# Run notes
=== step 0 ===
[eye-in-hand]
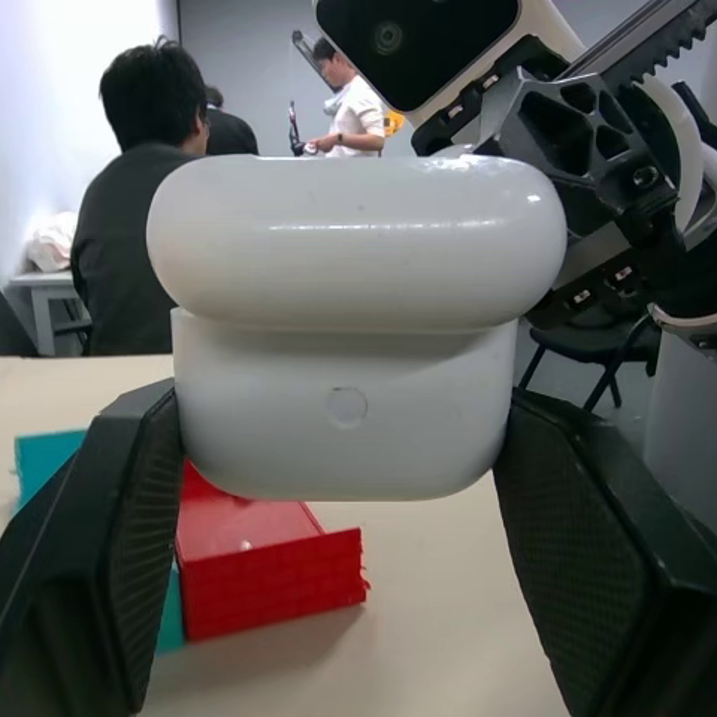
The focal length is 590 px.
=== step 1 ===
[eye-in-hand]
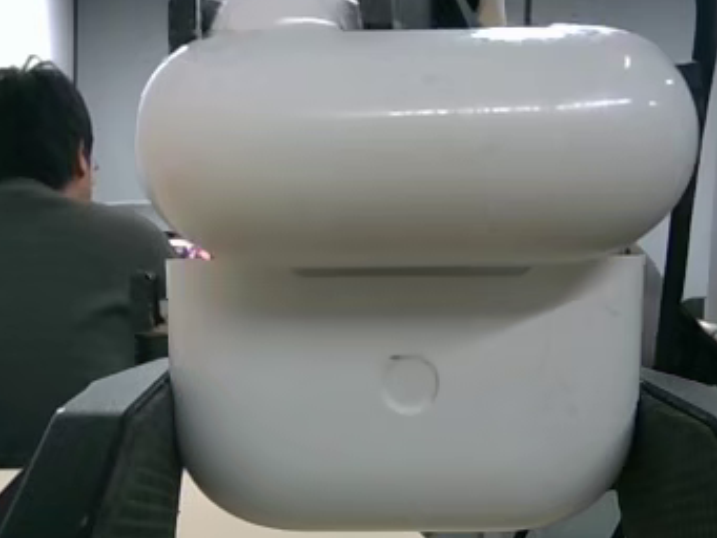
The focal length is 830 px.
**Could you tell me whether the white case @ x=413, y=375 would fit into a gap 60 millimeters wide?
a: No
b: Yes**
b

